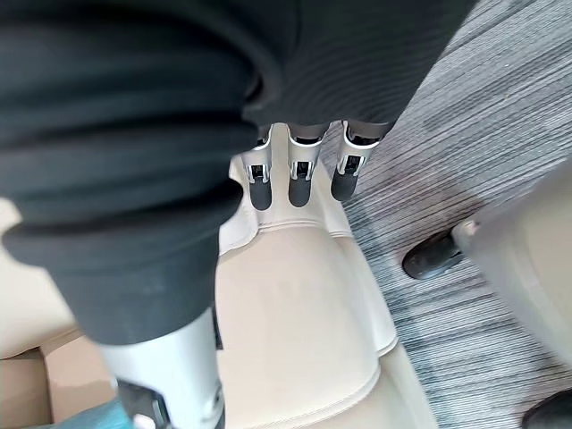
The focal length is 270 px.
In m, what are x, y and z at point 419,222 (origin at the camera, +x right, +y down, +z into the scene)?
(0.282, -0.004, 0.546)

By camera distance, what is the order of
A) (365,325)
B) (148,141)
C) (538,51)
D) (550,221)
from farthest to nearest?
(538,51), (365,325), (550,221), (148,141)

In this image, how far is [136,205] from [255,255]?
0.23 metres

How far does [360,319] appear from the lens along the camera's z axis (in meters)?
0.37

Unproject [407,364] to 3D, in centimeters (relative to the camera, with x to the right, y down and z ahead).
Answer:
(21.7, 23.7, 46.0)

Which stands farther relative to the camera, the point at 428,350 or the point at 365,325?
the point at 428,350

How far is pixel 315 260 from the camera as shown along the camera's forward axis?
0.34m

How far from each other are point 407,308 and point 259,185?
1.711ft

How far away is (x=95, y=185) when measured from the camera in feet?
0.15

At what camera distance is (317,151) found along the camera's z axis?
150 millimetres

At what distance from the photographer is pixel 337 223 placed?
472mm

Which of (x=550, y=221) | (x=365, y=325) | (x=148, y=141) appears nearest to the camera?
(x=148, y=141)

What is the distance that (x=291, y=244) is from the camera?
1.022ft

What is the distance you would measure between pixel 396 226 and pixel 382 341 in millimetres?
245

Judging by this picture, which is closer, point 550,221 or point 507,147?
point 550,221

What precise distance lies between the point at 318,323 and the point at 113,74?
0.29 meters

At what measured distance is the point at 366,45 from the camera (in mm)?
61

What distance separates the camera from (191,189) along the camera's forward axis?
5.6 cm

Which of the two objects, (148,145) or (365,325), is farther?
(365,325)

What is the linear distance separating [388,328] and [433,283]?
0.523 feet

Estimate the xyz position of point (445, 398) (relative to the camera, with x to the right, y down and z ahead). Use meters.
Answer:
(0.326, 0.341, 0.528)

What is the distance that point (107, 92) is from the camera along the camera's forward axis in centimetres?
4.1

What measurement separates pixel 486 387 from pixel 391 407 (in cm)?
30.1
